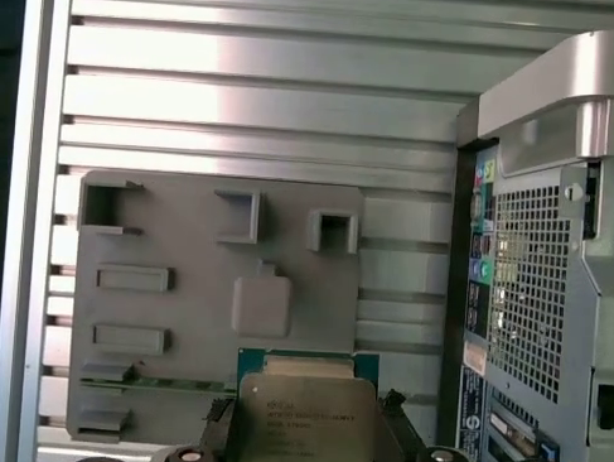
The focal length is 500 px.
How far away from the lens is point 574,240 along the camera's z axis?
250mm

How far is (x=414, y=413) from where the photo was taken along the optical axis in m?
0.40

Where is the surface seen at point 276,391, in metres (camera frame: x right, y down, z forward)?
(-0.010, 0.050, 0.156)

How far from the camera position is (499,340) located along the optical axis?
32.5 centimetres

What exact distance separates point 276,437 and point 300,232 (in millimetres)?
239

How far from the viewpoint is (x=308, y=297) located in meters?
0.39

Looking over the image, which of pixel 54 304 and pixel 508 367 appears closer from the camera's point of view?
pixel 508 367

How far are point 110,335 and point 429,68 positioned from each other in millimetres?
320

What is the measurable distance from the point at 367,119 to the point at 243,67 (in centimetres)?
10.5

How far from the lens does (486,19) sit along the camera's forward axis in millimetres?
397

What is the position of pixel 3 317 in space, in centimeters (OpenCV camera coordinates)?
(-24.1, 6.9, 38.0)

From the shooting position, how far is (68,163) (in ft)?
1.26

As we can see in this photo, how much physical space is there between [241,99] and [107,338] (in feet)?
0.69

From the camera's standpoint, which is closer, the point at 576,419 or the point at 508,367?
the point at 576,419

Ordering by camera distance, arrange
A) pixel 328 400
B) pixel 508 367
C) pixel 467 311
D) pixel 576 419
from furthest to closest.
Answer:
1. pixel 467 311
2. pixel 508 367
3. pixel 576 419
4. pixel 328 400

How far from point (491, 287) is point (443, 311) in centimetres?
6.4

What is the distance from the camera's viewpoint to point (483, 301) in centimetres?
35.1

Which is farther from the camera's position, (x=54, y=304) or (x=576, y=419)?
(x=54, y=304)

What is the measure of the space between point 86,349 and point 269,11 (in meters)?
0.30

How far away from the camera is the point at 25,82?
0.38 metres

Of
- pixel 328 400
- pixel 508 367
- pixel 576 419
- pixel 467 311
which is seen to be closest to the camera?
pixel 328 400

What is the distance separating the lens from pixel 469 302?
0.38m

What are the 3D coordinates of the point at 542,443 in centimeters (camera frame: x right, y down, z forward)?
(12.0, 10.9, 26.2)
